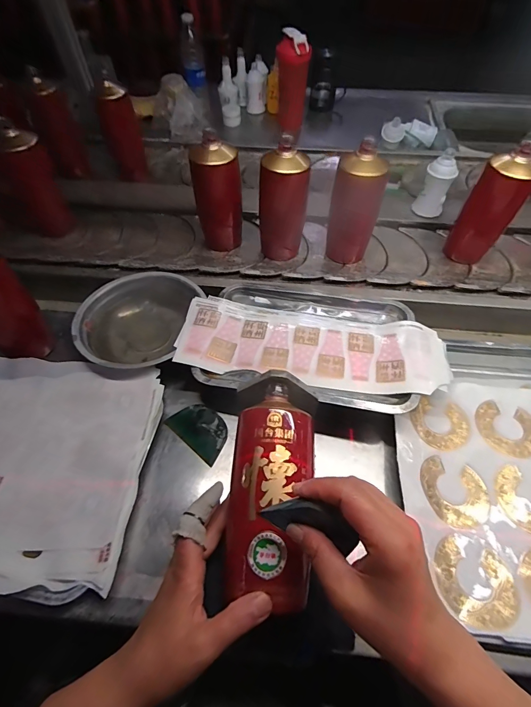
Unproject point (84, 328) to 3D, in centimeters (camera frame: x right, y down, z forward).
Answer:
(-29.1, -4.1, 56.0)

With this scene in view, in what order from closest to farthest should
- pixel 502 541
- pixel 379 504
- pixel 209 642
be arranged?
pixel 379 504, pixel 209 642, pixel 502 541

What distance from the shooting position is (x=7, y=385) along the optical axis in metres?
0.52

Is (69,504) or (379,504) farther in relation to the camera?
(69,504)

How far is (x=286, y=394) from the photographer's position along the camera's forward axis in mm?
397

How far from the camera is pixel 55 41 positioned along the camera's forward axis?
3.147ft

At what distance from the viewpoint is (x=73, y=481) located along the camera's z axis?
1.436 feet

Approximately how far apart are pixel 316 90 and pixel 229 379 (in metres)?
1.12

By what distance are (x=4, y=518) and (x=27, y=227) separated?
655mm

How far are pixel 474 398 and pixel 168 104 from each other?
1.16 metres

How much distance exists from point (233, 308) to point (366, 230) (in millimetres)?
283

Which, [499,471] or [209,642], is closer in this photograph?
[209,642]

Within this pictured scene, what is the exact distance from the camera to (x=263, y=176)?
1.926 ft

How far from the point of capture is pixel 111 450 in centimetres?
45.6

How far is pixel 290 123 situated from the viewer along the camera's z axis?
3.686 ft

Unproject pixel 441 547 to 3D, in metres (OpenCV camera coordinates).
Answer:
(0.197, 0.217, 0.389)

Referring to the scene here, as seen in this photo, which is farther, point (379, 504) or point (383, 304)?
point (383, 304)

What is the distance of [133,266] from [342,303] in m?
0.40

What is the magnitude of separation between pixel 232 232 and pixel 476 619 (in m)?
0.67

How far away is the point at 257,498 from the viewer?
1.019 ft

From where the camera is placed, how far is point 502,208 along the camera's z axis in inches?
23.12

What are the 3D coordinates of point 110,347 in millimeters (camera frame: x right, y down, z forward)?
(-253, -9, 567)

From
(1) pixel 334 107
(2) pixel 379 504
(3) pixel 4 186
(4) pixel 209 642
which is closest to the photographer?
(2) pixel 379 504
